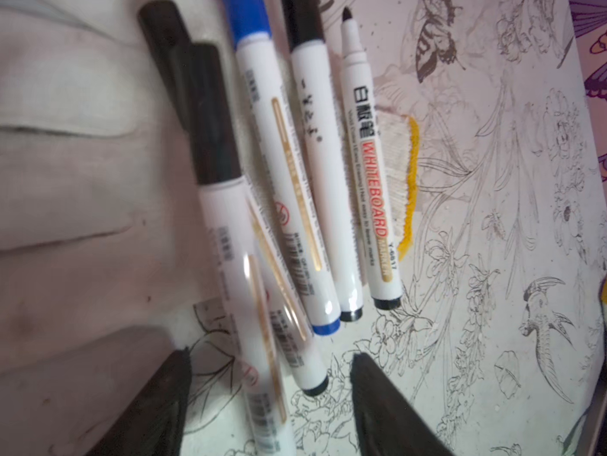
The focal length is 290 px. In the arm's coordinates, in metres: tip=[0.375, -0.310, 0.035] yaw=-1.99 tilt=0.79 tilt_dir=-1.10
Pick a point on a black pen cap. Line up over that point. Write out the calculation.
Black pen cap: at (195, 60)
Where the gripper would land: (271, 367)
Error right in the image ≈ -0.031 m
Error up in the image ≈ 0.086 m
Image right, in the arm's axes = (cos(yaw), sin(yaw)) = (cos(-1.99), sin(-1.99)) = (-0.407, -0.913)
Image up, in the arm's axes = (-sin(yaw), cos(yaw)) = (0.913, -0.407)
Move = error right × image right + error up × image up = -0.031 × (-0.407, -0.913) + 0.086 × (0.913, -0.407) = (0.091, -0.007) m
Target = tip + move = (0.375, -0.310) + (0.091, -0.007) = (0.466, -0.317) m
Length of the move = √(0.091² + (-0.007)²) = 0.091 m
Already lined up (within 0.02 m)? 0.091 ≥ 0.02, so no
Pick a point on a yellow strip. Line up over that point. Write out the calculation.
Yellow strip: at (405, 242)
Where the gripper would land: (271, 367)
Error right in the image ≈ 0.092 m
Error up in the image ≈ 0.038 m
Image right, in the arm's axes = (cos(yaw), sin(yaw)) = (cos(-1.99), sin(-1.99)) = (-0.407, -0.913)
Image up, in the arm's axes = (-sin(yaw), cos(yaw)) = (0.913, -0.407)
Move = error right × image right + error up × image up = 0.092 × (-0.407, -0.913) + 0.038 × (0.913, -0.407) = (-0.003, -0.099) m
Target = tip + move = (0.375, -0.310) + (-0.003, -0.099) = (0.372, -0.409) m
Length of the move = √((-0.003)² + (-0.099)²) = 0.099 m
Already lined up (within 0.02 m)? 0.099 ≥ 0.02, so no
